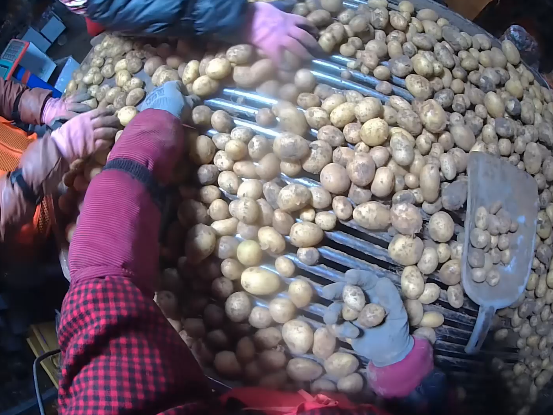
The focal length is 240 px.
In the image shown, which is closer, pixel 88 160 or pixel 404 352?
pixel 404 352

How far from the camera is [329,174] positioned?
34.6 centimetres

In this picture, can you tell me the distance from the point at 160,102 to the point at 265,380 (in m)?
0.471

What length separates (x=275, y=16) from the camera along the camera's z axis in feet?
1.051

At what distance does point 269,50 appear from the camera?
35.7cm

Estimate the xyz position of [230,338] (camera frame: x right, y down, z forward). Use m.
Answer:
(-0.077, 0.218, 0.356)

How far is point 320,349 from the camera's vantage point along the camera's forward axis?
0.325 meters

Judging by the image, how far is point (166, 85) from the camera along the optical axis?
0.349 metres

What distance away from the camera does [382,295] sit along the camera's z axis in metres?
0.247

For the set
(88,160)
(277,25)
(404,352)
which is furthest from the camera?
(88,160)

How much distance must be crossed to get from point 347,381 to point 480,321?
0.237m

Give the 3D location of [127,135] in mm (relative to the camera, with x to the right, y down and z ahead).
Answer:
(-192, -92, 260)

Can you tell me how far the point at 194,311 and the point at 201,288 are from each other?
1.84 inches

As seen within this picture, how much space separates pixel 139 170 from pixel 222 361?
313 mm

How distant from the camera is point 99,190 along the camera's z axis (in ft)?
0.674

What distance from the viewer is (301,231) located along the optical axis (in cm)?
34.0

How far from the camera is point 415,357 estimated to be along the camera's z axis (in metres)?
0.239

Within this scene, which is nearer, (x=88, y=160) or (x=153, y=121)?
(x=153, y=121)

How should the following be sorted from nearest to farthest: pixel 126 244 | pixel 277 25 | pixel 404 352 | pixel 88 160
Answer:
pixel 126 244, pixel 404 352, pixel 277 25, pixel 88 160

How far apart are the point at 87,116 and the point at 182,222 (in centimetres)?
29.5

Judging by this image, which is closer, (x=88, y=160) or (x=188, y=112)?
(x=188, y=112)

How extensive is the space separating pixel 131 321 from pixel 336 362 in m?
0.314

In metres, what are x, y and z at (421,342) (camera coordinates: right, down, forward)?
(0.202, 0.189, 0.253)
